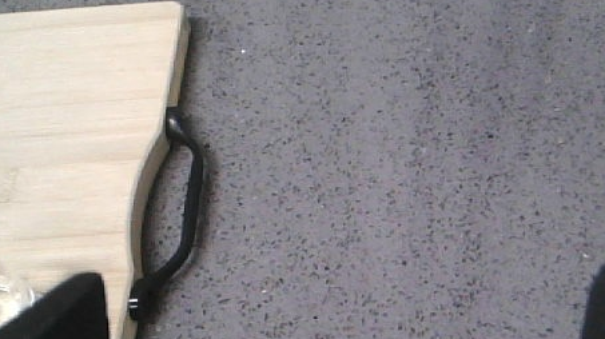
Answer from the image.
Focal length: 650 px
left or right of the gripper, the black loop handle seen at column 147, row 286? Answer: left
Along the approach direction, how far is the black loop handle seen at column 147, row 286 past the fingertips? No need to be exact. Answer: 14cm
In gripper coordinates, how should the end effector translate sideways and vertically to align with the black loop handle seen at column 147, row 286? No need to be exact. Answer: left by 9cm, then down by 9cm
